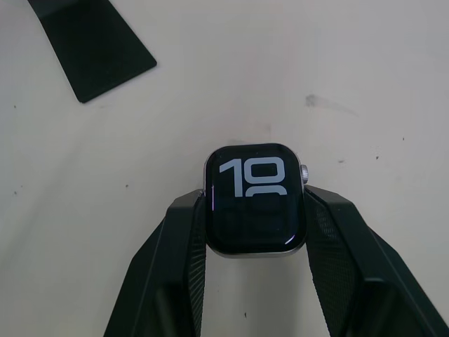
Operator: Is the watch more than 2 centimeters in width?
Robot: yes
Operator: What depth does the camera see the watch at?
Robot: about 9.4 centimeters
